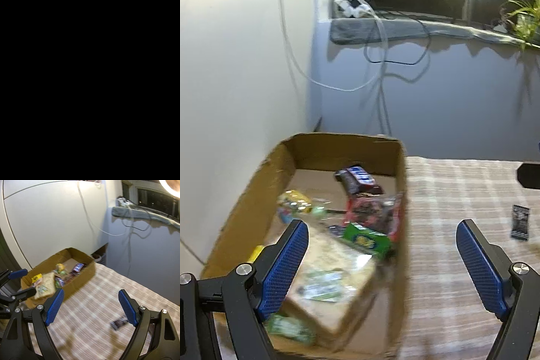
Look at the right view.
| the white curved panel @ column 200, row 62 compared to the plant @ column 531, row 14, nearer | white curved panel |
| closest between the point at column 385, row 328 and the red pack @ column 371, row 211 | point at column 385, row 328 |
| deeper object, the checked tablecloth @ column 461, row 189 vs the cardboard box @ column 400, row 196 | checked tablecloth |
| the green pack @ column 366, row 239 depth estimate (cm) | 20.5 |
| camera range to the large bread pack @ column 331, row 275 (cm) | 18.1 |
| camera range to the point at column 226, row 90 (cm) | 24.9 |
